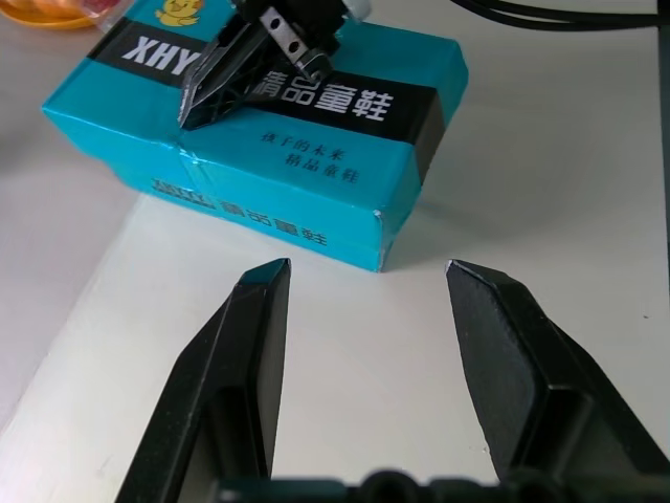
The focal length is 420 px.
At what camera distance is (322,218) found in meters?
0.216

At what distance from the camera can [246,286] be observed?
3.08 inches

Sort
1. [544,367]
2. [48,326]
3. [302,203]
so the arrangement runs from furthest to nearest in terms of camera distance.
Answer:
1. [48,326]
2. [302,203]
3. [544,367]

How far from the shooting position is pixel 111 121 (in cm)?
23.3

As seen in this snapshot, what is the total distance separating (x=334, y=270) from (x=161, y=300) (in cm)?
11.6

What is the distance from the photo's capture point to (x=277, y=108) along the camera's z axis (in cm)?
22.0

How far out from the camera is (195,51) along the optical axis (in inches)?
9.72

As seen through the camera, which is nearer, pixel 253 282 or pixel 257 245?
pixel 253 282

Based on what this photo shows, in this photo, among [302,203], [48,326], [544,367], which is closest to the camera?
[544,367]

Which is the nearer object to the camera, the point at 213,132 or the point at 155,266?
the point at 213,132

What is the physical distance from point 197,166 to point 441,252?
0.150 m

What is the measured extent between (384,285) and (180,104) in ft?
0.498

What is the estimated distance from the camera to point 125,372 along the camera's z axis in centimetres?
25.1

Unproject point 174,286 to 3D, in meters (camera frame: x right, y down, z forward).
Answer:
(-0.106, 0.022, 0.274)

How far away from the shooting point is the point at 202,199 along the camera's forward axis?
0.269m

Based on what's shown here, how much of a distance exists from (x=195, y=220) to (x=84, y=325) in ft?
0.330

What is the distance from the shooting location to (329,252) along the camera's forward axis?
0.256 m

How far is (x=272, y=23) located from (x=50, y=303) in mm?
239

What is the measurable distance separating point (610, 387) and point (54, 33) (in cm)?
54.9

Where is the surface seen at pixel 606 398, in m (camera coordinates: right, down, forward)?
(0.041, 0.022, 0.061)

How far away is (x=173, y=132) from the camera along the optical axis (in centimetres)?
22.2

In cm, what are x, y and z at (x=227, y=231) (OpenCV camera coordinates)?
(-7.4, -1.5, 28.8)

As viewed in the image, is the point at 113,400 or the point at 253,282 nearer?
the point at 253,282
